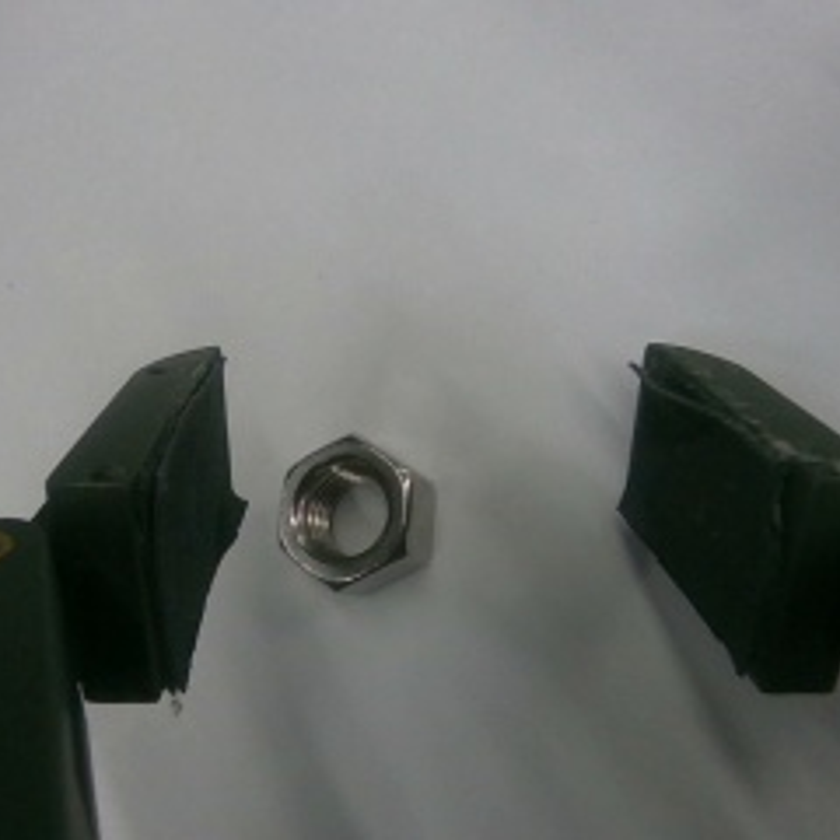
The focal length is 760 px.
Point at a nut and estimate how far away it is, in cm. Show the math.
Location: (348, 463)
Endpoints: (281, 514), (432, 514)
Span in pixels = 432 - 281 = 151 px
Actual span ~ 2.2 cm
Depth = focal length * actual span / span in pixels = 760 * 2.2 / 151 = 11.1 cm
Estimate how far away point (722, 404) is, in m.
0.08
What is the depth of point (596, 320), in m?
0.11
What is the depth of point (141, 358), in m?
0.14
